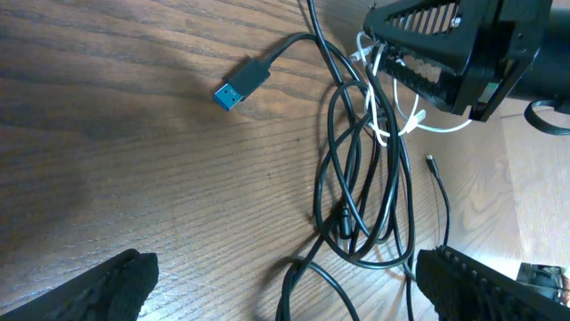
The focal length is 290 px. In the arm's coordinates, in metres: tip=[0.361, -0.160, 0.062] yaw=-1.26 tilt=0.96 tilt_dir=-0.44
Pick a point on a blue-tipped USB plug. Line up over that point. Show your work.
Blue-tipped USB plug: at (242, 84)
Spot straight below the gripper: (186, 245)
Gap right in the image ≈ 0.025 m
Gap up in the image ≈ 0.094 m
Image right, in the arm's axes = (cos(yaw), sin(yaw)) = (cos(-1.26), sin(-1.26)) = (0.306, -0.952)
Image up, in the arm's axes = (-sin(yaw), cos(yaw)) = (0.952, 0.306)
Move = gap right * image right + gap up * image up = 0.025 * (0.306, -0.952) + 0.094 * (0.952, 0.306) = (0.097, 0.005) m
New position = tip + move = (0.361, -0.160) + (0.097, 0.005) = (0.458, -0.155) m
Distance to move = sqrt(0.097^2 + 0.005^2) = 0.097 m
Already lined up (within 0.02 m)? 0.097 >= 0.02, so no
